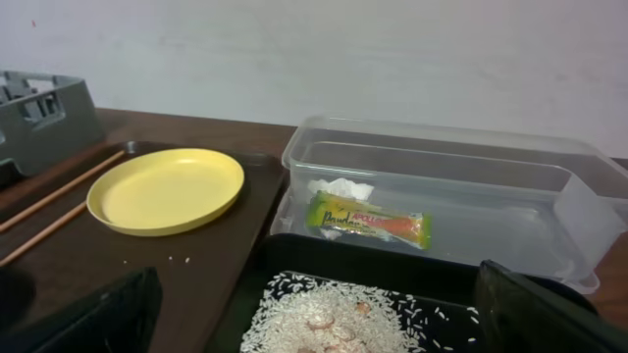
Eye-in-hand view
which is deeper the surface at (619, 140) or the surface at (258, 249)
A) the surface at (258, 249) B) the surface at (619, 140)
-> B) the surface at (619, 140)
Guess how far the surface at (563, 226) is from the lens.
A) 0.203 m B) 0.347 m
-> B) 0.347 m
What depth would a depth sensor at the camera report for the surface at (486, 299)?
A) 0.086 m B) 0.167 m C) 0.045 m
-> A) 0.086 m
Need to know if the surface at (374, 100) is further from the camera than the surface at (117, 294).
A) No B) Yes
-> B) Yes
